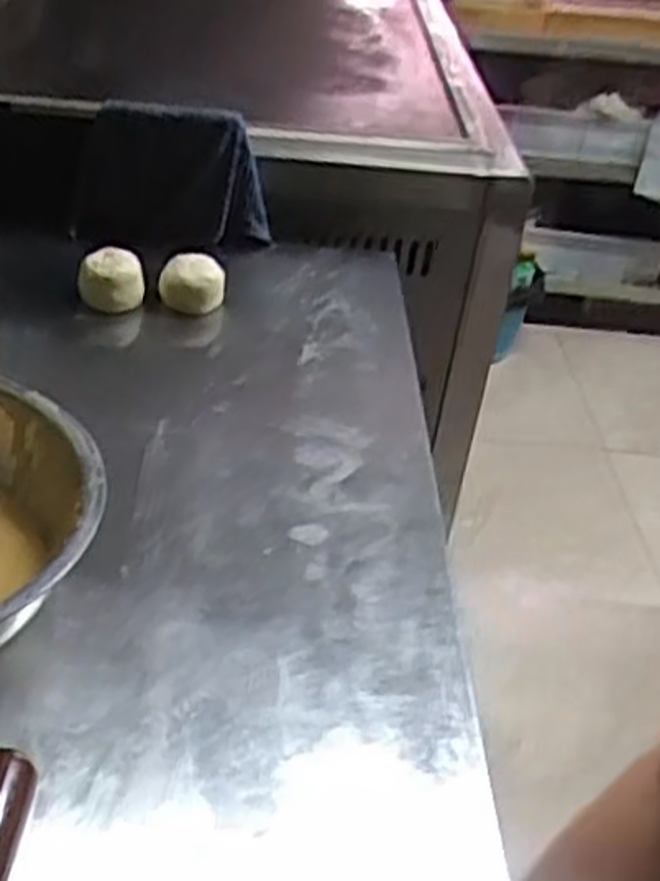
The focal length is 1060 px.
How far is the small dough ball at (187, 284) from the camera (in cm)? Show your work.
Edges: (156, 284), (226, 284)
True size ≈ 7.6 cm
Size in the image = 226 - 156 = 70 px
Depth = focal length * true size / size in the image = 1060 * 7.6 / 70 = 115.1 cm
